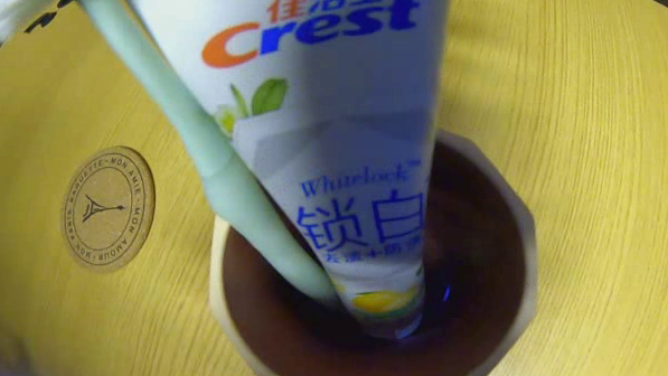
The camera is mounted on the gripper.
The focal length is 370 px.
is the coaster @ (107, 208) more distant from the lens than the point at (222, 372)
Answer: Yes
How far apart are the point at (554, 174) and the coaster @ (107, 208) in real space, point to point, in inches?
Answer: 10.9 in
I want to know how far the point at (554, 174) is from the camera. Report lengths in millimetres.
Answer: 168 mm
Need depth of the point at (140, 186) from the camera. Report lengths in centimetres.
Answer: 21.0 cm
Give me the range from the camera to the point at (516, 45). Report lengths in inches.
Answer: 7.6 in
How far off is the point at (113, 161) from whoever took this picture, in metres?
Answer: 0.220 m
